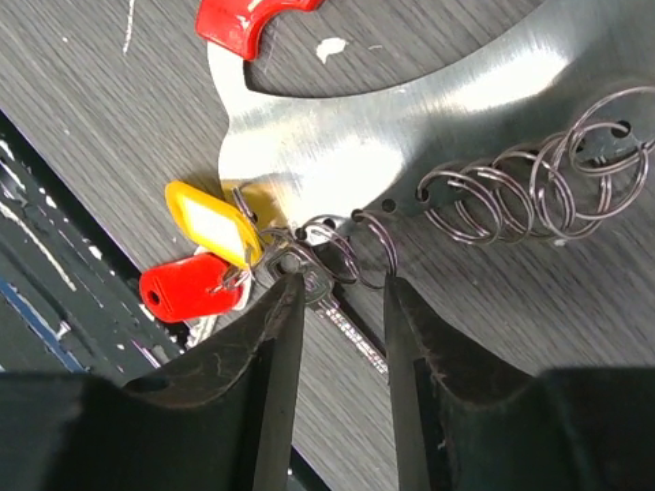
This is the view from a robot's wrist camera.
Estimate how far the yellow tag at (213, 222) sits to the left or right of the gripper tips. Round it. 4 cm to the left
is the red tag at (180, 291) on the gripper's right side nope
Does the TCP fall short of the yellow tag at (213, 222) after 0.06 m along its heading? nope
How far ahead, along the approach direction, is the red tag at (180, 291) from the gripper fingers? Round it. approx. 2 cm
